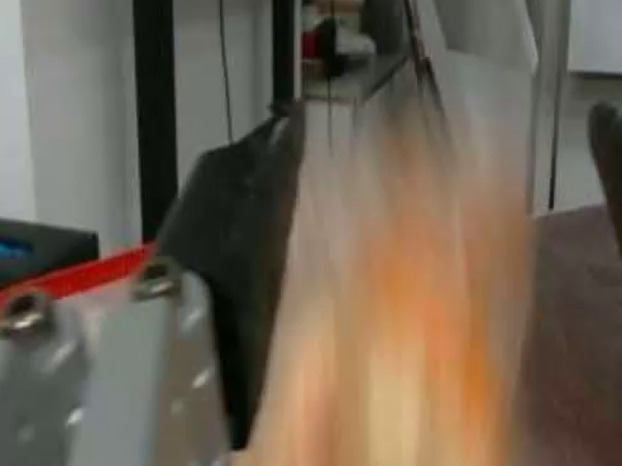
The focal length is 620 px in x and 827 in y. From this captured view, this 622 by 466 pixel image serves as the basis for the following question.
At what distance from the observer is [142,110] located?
3.058 feet

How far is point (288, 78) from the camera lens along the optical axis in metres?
1.452

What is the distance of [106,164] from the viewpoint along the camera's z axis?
0.990 metres

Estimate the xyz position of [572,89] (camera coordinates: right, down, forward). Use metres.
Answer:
(1.165, -0.476, 2.575)

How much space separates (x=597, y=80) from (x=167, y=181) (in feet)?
7.144

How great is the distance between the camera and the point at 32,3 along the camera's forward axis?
82.2 cm

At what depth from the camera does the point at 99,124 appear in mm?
960

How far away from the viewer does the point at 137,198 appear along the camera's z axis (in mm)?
1066

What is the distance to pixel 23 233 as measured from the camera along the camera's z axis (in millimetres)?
842

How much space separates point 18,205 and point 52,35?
17.3 centimetres

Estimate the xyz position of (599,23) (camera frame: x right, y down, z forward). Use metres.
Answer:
(1.196, -0.646, 2.354)

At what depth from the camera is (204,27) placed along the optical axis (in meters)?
1.147

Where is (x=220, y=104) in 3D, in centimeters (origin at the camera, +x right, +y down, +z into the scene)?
(-17.0, -19.0, 122.7)

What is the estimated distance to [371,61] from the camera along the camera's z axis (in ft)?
7.402
